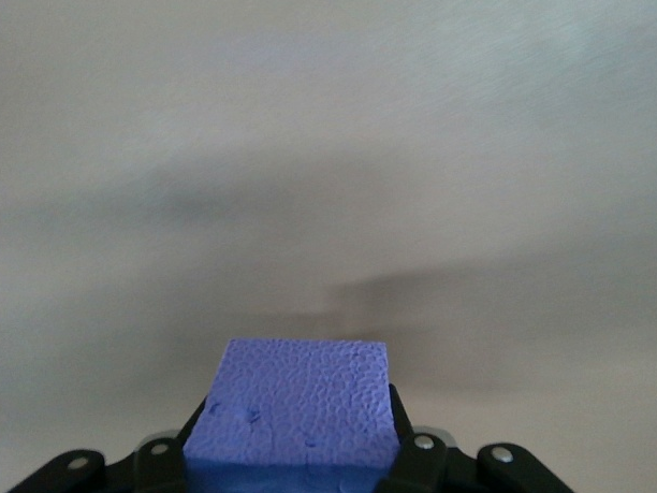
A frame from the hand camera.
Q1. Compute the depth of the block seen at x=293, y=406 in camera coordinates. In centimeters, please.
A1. The camera is 12.2 cm from the block seen at x=293, y=406.

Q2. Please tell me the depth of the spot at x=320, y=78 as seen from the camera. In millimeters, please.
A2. Maybe 183 mm.

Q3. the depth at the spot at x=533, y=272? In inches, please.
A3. About 7.8 in.

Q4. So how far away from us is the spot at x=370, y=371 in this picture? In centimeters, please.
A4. It's roughly 13.7 cm from the lens.

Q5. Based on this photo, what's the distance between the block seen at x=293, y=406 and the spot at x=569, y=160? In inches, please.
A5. About 6.1 in, straight-line.

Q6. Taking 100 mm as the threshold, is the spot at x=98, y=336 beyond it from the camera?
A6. Yep

